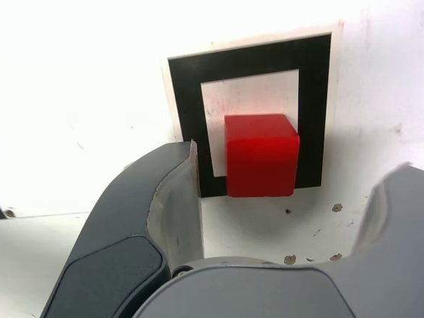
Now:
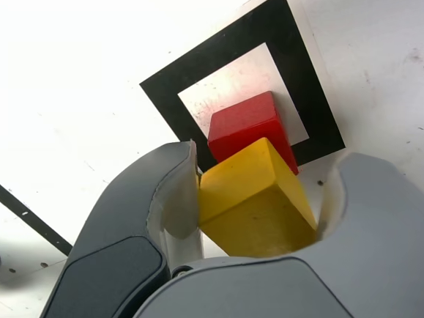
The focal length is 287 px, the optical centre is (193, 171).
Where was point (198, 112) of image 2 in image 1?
[212, 109]
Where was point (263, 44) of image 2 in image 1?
[296, 70]
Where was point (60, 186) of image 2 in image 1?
[19, 134]
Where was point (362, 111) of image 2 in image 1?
[345, 159]
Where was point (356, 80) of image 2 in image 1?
[352, 131]
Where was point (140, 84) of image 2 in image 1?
[169, 60]
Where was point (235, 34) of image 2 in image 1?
[277, 52]
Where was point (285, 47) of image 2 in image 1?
[312, 81]
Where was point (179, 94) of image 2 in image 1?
[202, 85]
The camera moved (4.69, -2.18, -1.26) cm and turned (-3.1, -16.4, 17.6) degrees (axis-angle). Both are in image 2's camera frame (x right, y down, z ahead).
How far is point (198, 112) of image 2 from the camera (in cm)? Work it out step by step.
Match in image 1: (212, 109)
Lens distortion: small
Without the rotation = (212, 109) rotated by (3.1, 16.4, -17.6) degrees = (274, 73)
Disparity in x = 274 - 198 = 76 px
Pixels from centre = 274 - 193 = 81 px
Depth = (focal length × move right - pixels from centre × move ahead) / disparity = (287 × 4.69 - 81 × (-1.26)) / 76 = (1346.03 - (-102.06)) / 76 = 1448.09 / 76 = 19.1 cm
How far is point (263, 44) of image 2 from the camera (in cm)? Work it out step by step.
Match in image 1: (296, 70)
Lens distortion: small
Without the rotation = (296, 70) rotated by (3.1, 16.4, -17.6) degrees = (358, -9)
Disparity in x = 358 - 263 = 95 px
Pixels from centre = 358 - 193 = 165 px
Depth = (focal length × move right - pixels from centre × move ahead) / disparity = (287 × 4.69 - 165 × (-1.26)) / 95 = (1346.03 - (-207.9)) / 95 = 1553.93 / 95 = 16.4 cm
